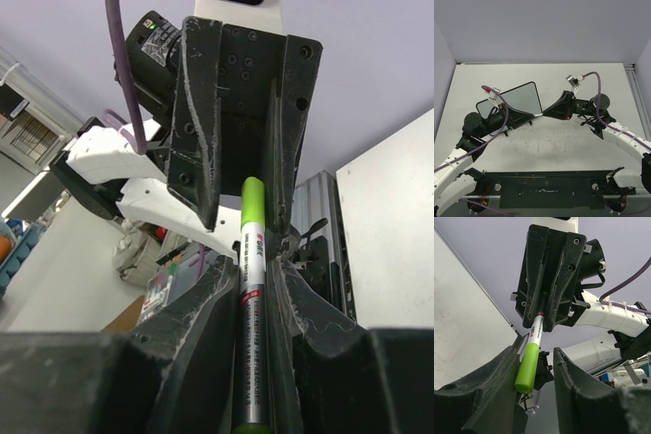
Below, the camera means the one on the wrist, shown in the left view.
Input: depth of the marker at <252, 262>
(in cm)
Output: 14.3 cm
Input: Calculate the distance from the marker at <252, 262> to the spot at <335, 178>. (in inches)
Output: 27.7 in
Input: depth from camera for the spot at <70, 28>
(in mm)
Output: 663 mm
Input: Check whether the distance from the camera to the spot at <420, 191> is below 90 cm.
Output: yep
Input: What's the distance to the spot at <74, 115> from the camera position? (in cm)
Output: 76.5 cm
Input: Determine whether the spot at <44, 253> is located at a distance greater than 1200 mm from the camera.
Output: yep
